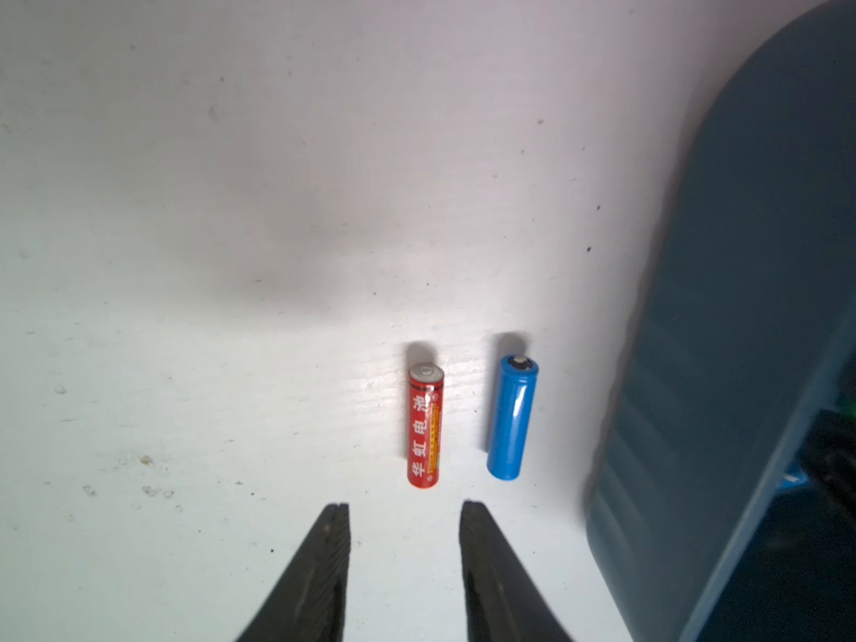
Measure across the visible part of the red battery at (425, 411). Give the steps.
Actual span ≈ 4.8 cm
Endpoints: (424, 488), (426, 363)
Span in pixels = √((426 - 424)² + (488 - 363)²) = 125 px
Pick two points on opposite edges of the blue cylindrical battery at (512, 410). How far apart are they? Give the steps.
Actual span ≈ 5.0 cm
Endpoints: (503, 479), (521, 355)
Span in pixels = √((521 - 503)² + (479 - 355)²) = 125 px
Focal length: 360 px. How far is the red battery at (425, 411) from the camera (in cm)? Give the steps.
Depth = focal length · actual span / span in pixels = 360 · 4.8 / 125 = 13.8 cm
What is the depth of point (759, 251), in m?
0.09
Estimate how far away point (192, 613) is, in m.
0.18
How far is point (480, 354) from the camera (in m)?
0.14
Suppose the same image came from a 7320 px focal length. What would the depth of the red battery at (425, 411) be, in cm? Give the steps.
Depth = focal length · actual span / span in pixels = 7320 · 4.8 / 125 = 281.1 cm
